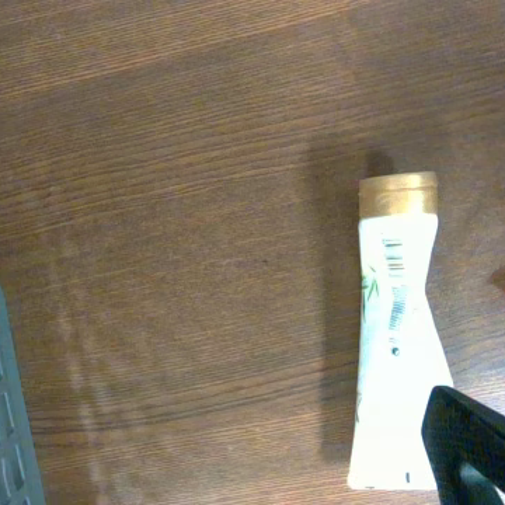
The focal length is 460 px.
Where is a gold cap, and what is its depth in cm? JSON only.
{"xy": [401, 194], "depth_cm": 29.1}
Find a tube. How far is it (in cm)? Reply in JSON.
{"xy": [404, 366], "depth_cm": 29.7}
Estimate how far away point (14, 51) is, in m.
0.364
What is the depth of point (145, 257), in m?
0.351
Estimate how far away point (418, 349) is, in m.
0.294
